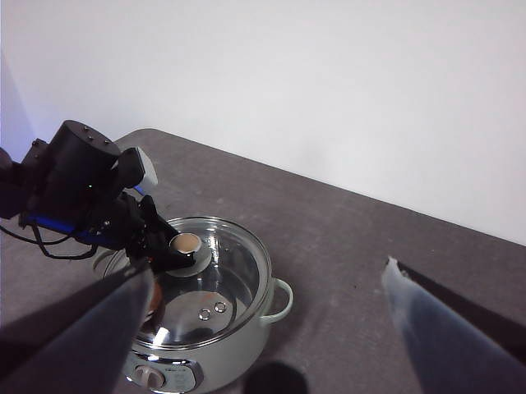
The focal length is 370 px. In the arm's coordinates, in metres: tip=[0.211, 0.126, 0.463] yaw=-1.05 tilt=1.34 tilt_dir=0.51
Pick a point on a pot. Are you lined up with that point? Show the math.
Pot: pixel (238, 344)
Going straight down, the gripper lands: below the picture
Error right in the picture ≈ -0.011 m
Error up in the picture ≈ 0.190 m
Picture right, in the arm's axes = (cos(yaw), sin(yaw)) = (cos(-1.05), sin(-1.05)) = (0.498, -0.867)
Picture up, in the arm's axes = (-sin(yaw), cos(yaw)) = (0.867, 0.498)
Move = error right * picture right + error up * picture up = -0.011 * (0.498, -0.867) + 0.190 * (0.867, 0.498) = (0.159, 0.104) m
Goal = tip + move = (0.211, 0.126) + (0.159, 0.104) = (0.370, 0.230) m
Length of the move = sqrt(0.159^2 + 0.104^2) = 0.190 m
Lined up (within 0.02 m)? 0.190 >= 0.02, so no
